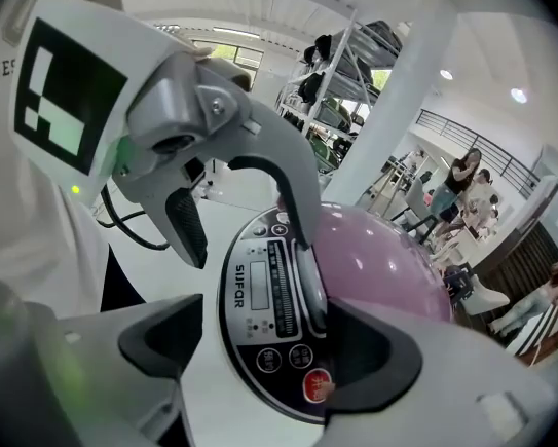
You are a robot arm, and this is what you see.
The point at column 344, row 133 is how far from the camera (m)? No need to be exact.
1.25 m.

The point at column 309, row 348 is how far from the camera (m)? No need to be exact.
0.09 m.

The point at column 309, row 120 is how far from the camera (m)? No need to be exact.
1.09 m.

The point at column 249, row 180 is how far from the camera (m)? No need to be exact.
2.07 m.

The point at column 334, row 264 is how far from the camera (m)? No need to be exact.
0.13 m.

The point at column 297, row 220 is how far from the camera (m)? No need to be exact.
0.12 m.

